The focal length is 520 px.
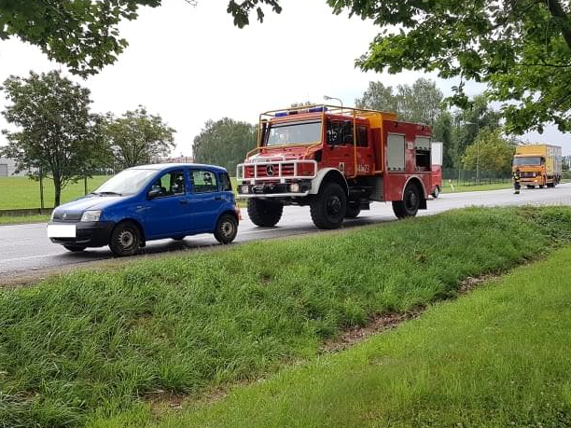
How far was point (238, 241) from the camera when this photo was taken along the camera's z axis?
11.6 m

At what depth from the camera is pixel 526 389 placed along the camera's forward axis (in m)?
3.86

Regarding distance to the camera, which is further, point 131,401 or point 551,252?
point 551,252

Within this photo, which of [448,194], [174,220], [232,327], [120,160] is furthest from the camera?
[448,194]

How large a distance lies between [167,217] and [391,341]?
17.7 feet

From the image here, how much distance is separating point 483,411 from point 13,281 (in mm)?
5799

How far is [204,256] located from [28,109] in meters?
15.7

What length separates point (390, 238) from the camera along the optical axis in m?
11.0

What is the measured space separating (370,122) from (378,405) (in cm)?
1187

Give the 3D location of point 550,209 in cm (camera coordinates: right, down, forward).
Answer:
(939, -16, 1802)

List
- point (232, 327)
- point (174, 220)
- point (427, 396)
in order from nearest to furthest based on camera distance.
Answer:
point (427, 396) → point (232, 327) → point (174, 220)

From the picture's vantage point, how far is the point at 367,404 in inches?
152

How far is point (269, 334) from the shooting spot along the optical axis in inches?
253

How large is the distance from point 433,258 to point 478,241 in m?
2.34

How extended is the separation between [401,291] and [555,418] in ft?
16.3

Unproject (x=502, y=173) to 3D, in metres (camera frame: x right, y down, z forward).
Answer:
(29.68, -5.48, 69.94)

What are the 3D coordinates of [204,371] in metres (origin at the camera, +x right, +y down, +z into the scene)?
(-0.84, 1.65, 5.42)

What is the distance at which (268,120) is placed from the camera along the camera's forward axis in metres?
14.6

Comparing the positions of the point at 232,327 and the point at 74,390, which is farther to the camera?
the point at 232,327

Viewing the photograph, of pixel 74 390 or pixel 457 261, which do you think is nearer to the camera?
pixel 74 390

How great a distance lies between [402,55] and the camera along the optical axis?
8602 mm

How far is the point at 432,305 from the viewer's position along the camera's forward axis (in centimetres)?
822

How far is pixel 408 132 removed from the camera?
15.7 metres
